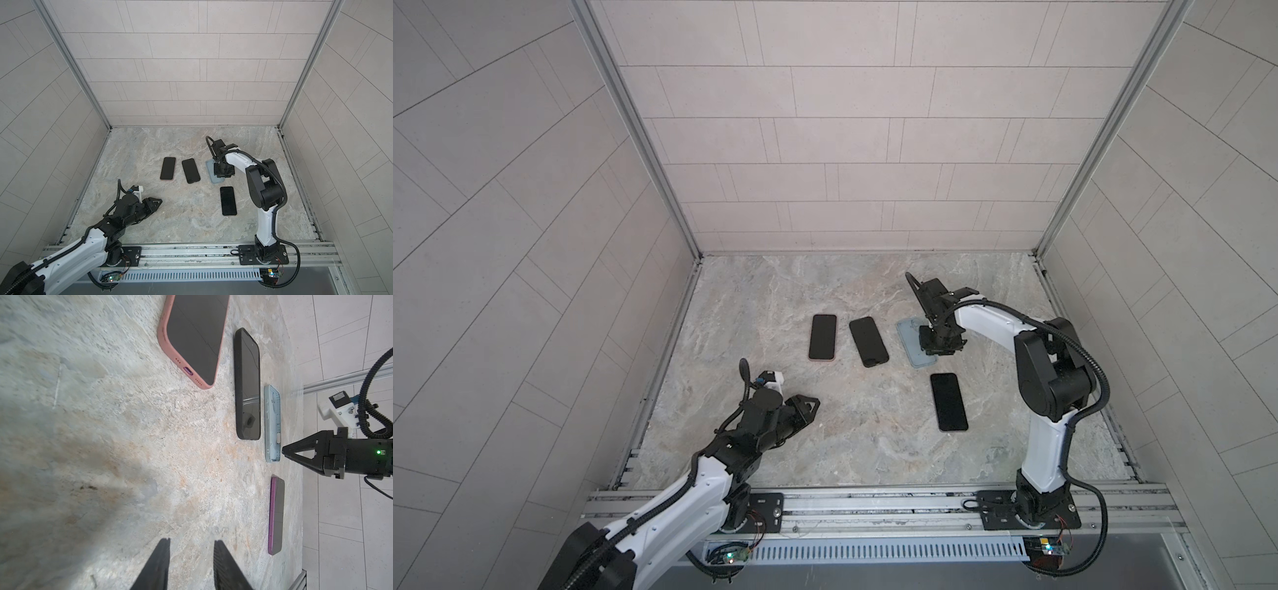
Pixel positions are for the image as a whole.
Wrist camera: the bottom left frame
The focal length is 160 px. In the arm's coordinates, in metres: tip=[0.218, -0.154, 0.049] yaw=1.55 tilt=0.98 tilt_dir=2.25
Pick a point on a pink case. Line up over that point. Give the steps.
Pink case: pixel (194, 338)
Spot straight below the gripper: (145, 529)
Gap right in the picture ≈ 0.040 m
Gap up in the picture ≈ 0.158 m
Picture right, in the arm's axes = (cos(yaw), sin(yaw)) = (cos(1.55), sin(1.55)) = (0.021, 1.000)
Picture up, in the arm's axes = (-sin(yaw), cos(yaw)) = (-1.000, 0.021)
Move = gap right · picture right + gap up · picture up = 0.040 · (0.021, 1.000) + 0.158 · (-1.000, 0.021) = (-0.157, 0.043) m
Target = tip + move = (0.218, -0.154) + (-0.157, 0.043) = (0.061, -0.111) m
Distance to move = √((-0.157)² + 0.043²) = 0.163 m
Already lined up (within 0.02 m)? 0.163 ≥ 0.02, so no
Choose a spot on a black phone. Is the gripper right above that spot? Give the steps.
Black phone: pixel (247, 384)
Spot straight below the gripper: (145, 529)
Gap right in the picture ≈ 0.163 m
Gap up in the picture ≈ 0.160 m
Picture right, in the arm's axes = (cos(yaw), sin(yaw)) = (cos(1.55), sin(1.55)) = (0.021, 1.000)
Picture up, in the arm's axes = (-sin(yaw), cos(yaw)) = (-1.000, 0.021)
Move = gap right · picture right + gap up · picture up = 0.163 · (0.021, 1.000) + 0.160 · (-1.000, 0.021) = (-0.157, 0.166) m
Target = tip + move = (0.218, -0.154) + (-0.157, 0.166) = (0.061, 0.012) m
Distance to move = √((-0.157)² + 0.166²) = 0.228 m
Lined up (within 0.02 m)? 0.228 ≥ 0.02, so no
